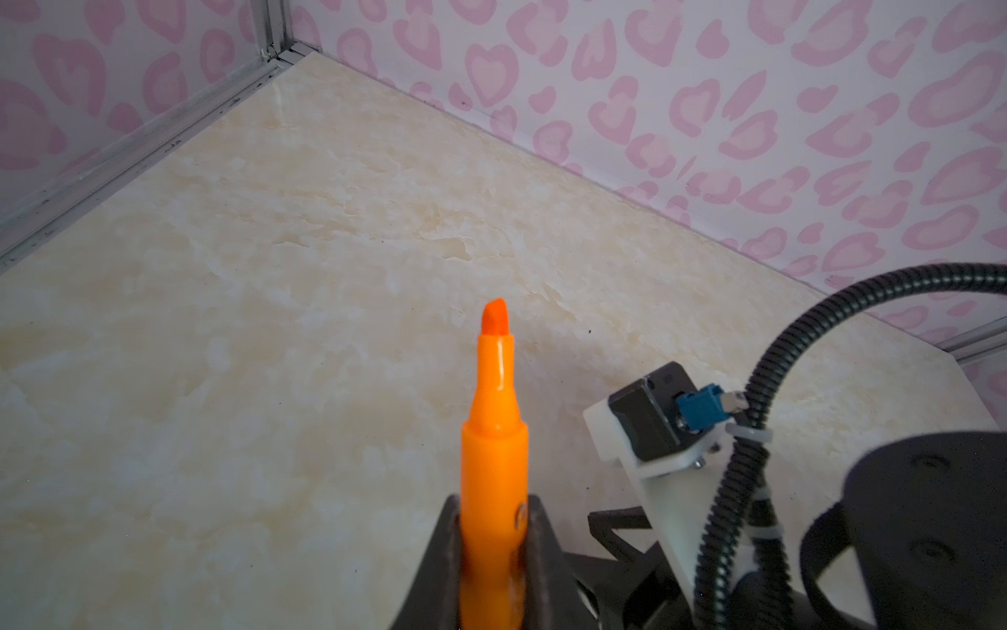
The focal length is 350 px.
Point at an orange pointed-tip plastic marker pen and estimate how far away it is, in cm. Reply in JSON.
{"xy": [494, 431], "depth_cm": 7.3}
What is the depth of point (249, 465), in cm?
21.9
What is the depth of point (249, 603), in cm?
18.9
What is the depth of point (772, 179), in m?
0.499
